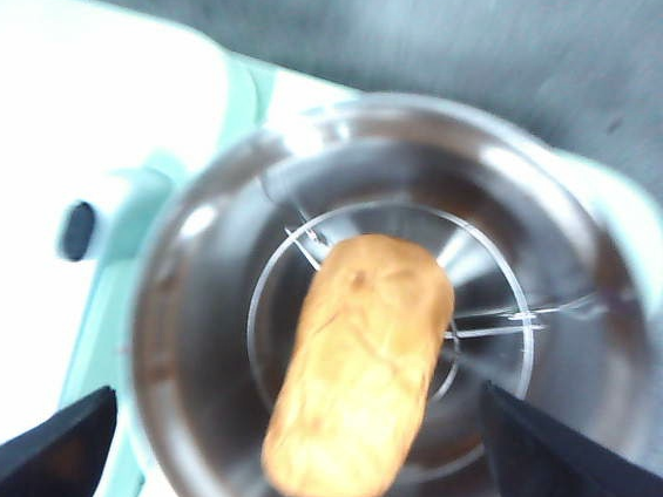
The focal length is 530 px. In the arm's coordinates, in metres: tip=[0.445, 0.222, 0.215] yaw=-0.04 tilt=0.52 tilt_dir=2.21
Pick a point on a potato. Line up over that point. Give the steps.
Potato: pixel (346, 420)
Going straight down, the gripper lands at: (344, 375)
Error right in the image ≈ 0.001 m
Error up in the image ≈ -0.013 m
Image right, in the arm's axes = (cos(yaw), sin(yaw)) = (cos(-0.04), sin(-0.04)) = (0.999, -0.040)
Image up, in the arm's axes = (-sin(yaw), cos(yaw)) = (0.040, 0.999)
Move = error right × image right + error up × image up = 0.001 × (0.999, -0.040) + (-0.013) × (0.040, 0.999) = (0.000, -0.013) m
Goal = tip + move = (0.445, 0.222) + (0.000, -0.013) = (0.445, 0.209) m
Distance to move = √(0.000² + (-0.013)²) = 0.013 m
Lined up to begin with (within 0.02 m)? 0.013 < 0.02, so yes
